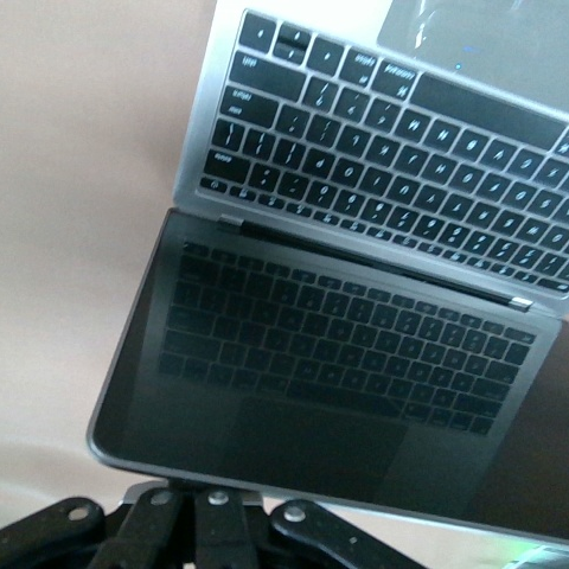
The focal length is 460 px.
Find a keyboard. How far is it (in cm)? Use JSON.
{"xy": [337, 135], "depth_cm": 26.6}
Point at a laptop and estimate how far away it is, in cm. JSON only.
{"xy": [379, 248], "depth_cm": 30.7}
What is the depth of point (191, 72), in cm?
25.4
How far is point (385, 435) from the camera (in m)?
0.183
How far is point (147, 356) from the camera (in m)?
0.178
